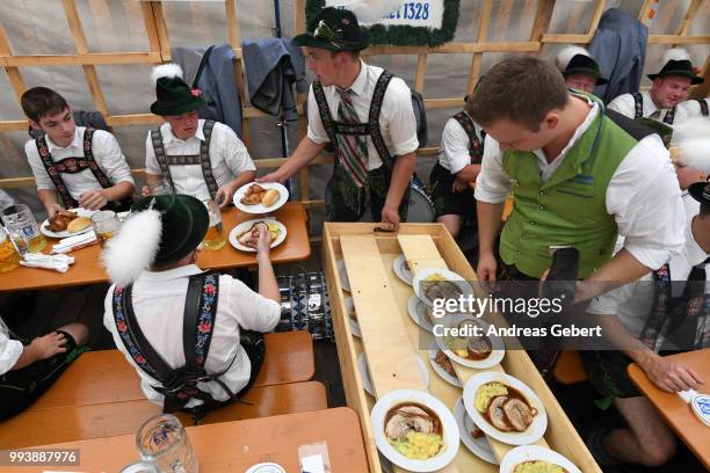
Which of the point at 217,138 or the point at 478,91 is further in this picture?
the point at 217,138

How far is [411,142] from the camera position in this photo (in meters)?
2.35

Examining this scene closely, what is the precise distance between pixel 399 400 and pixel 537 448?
0.44 metres

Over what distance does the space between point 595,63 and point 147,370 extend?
3.31 metres

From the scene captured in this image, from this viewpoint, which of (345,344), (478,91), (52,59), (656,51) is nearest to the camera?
(478,91)

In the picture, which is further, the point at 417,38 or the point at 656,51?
the point at 656,51

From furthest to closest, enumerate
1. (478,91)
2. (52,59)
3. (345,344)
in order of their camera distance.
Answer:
(52,59) > (345,344) > (478,91)

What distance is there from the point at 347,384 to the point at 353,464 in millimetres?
454

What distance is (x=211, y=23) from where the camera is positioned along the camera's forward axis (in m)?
2.71

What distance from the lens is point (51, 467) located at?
1152 millimetres

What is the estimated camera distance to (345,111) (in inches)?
91.7

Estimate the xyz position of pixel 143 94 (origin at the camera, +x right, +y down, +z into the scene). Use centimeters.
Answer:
(-153, -103, 289)

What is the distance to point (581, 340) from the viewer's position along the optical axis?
1952 mm

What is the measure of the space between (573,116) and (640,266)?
62cm

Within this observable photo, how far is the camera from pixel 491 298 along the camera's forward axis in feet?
5.87

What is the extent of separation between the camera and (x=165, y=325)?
1359mm

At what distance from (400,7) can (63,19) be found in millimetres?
2198

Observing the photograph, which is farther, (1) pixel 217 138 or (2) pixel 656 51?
(2) pixel 656 51

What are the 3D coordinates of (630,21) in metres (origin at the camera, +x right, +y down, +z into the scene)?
(2.13, -1.66, 3.09)

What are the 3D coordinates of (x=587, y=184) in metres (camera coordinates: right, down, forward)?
(0.85, -0.19, 1.46)

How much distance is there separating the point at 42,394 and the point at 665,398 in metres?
2.52

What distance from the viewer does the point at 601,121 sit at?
4.53ft

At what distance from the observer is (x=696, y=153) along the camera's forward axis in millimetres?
2000
